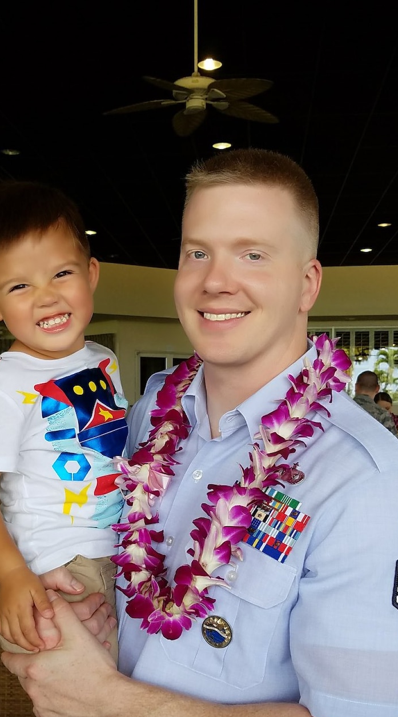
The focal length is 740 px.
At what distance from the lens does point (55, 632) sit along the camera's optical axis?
1.17 meters

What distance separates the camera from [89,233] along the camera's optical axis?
12960 mm

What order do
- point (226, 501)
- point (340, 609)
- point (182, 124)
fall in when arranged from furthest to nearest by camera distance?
point (182, 124), point (226, 501), point (340, 609)

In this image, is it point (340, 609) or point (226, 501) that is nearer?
point (340, 609)

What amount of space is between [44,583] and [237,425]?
1.54ft

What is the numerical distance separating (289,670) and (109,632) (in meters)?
0.34

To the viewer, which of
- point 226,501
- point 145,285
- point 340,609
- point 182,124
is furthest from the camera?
point 145,285

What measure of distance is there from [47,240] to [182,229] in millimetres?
338

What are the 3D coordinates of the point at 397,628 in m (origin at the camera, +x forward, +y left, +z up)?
(1.01, -0.28, -0.37)

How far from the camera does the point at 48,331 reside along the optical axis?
1.60m

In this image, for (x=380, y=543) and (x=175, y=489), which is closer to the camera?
(x=380, y=543)

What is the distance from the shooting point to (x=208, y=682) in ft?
3.82

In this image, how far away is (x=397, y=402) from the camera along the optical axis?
59.8 feet

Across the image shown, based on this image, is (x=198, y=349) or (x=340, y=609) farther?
(x=198, y=349)

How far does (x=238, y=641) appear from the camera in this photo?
1.16 m

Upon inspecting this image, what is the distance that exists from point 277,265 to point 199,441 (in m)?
0.39

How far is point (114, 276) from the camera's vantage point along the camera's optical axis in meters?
15.6

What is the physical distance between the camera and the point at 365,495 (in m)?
1.07

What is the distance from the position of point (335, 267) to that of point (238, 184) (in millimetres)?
16035

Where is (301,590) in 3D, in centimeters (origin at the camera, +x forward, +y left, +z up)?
(109, -16, -35)

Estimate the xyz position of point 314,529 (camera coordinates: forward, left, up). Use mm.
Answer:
(1118, -176, -261)

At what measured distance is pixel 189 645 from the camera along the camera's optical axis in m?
1.19

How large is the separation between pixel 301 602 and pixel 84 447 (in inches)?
24.4
